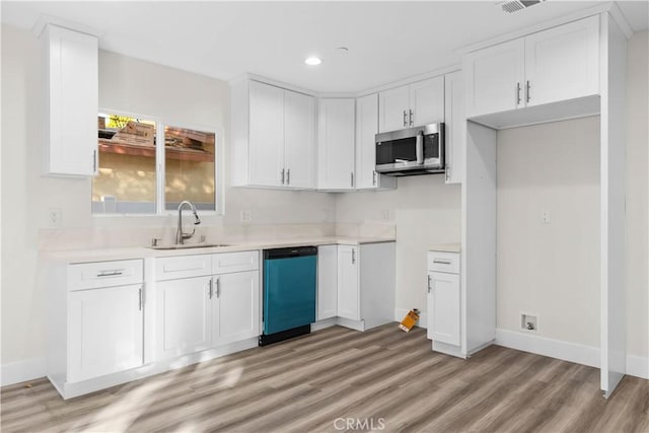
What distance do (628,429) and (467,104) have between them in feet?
7.97

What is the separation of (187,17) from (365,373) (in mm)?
2883

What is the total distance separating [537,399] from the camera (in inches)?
107

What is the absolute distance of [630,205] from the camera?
3.11 m

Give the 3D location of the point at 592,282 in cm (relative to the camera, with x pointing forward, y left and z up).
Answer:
(334, -214, -53)

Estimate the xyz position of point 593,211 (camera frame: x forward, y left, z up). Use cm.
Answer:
(332, -214, 4)

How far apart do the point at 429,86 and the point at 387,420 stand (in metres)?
2.99

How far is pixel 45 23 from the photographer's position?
292 centimetres

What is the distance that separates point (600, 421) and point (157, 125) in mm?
3937

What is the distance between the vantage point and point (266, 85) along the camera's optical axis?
4.19 metres

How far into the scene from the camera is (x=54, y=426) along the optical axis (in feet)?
7.73

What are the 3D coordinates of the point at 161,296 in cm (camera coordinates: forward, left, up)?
(312, 122, -60)

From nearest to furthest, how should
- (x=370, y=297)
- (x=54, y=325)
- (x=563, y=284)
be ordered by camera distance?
1. (x=54, y=325)
2. (x=563, y=284)
3. (x=370, y=297)

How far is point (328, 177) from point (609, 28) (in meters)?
2.81

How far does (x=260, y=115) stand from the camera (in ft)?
13.6

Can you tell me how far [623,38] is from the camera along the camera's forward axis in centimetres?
302

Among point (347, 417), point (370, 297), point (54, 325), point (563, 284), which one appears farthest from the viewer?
point (370, 297)

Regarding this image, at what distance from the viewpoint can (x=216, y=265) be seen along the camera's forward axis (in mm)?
3451

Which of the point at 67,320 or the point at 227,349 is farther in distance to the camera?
the point at 227,349

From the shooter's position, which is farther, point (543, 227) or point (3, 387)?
point (543, 227)

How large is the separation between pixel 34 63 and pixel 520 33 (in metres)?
3.61

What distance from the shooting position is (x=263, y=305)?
3766 millimetres

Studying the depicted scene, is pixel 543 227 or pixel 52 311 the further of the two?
pixel 543 227
